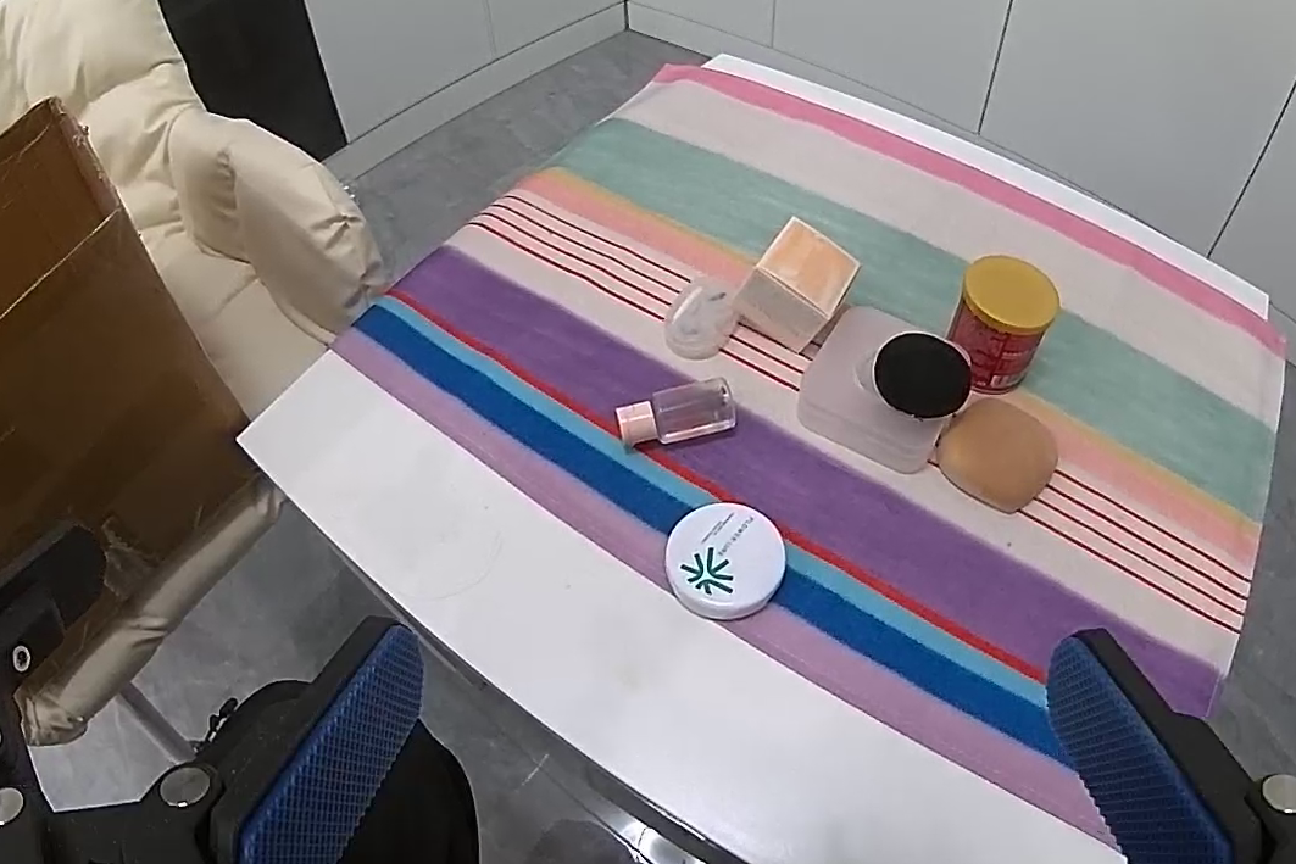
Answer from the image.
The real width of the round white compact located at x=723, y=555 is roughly six centimetres.
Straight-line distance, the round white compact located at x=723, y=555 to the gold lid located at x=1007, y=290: twenty-one centimetres.
